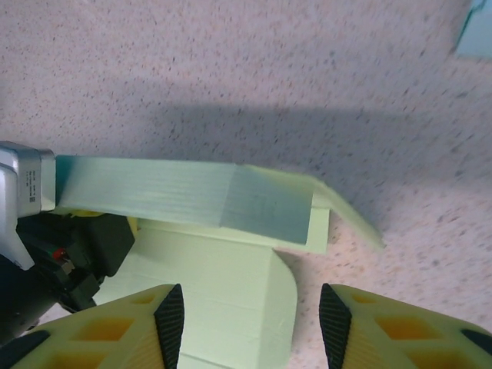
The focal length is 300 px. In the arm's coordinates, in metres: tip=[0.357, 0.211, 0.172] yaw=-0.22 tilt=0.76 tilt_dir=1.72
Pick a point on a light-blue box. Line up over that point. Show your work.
Light-blue box: pixel (475, 38)
Spot straight below the gripper: (315, 275)
Offset right in the image ~ 0.126 m
Offset up in the image ~ 0.165 m
Image right, in the arm's axes = (cos(yaw), sin(yaw)) = (cos(-0.22), sin(-0.22)) = (0.976, -0.218)
Image up, in the arm's axes = (-sin(yaw), cos(yaw)) = (0.218, 0.976)
Move = offset right * image right + offset up * image up = 0.126 * (0.976, -0.218) + 0.165 * (0.218, 0.976) = (0.159, 0.134) m
Goal = tip + move = (0.357, 0.211) + (0.159, 0.134) = (0.516, 0.345) m
Length of the move = sqrt(0.159**2 + 0.134**2) = 0.208 m
Lined up to begin with (within 0.02 m)? 0.208 >= 0.02, so no
